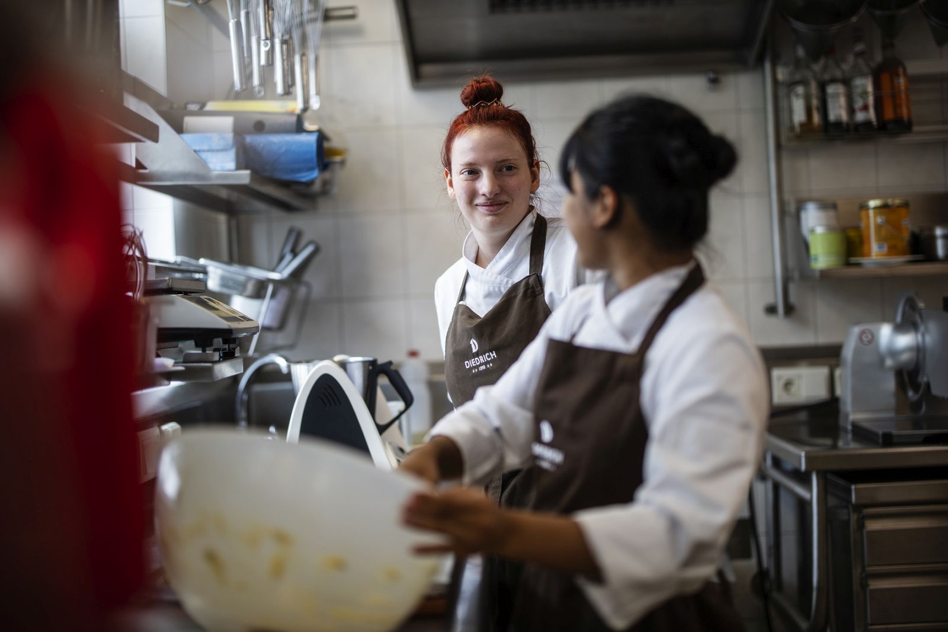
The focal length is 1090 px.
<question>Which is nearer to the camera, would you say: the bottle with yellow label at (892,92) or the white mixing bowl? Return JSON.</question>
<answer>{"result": "white mixing bowl"}</answer>
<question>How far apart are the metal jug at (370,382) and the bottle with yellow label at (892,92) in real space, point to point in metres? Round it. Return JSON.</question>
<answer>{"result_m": 1.7}</answer>
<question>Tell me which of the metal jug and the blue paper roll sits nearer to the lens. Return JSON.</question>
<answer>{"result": "metal jug"}</answer>
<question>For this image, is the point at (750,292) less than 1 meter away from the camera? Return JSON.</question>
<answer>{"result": false}</answer>
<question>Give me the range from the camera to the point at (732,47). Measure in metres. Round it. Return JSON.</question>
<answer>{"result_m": 3.2}</answer>
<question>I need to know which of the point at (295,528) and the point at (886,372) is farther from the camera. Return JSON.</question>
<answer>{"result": "point at (886,372)"}</answer>
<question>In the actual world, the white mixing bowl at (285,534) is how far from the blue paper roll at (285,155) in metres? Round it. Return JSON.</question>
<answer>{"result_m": 1.5}</answer>
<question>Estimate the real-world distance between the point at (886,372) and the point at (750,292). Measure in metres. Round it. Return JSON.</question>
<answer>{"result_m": 0.6}</answer>
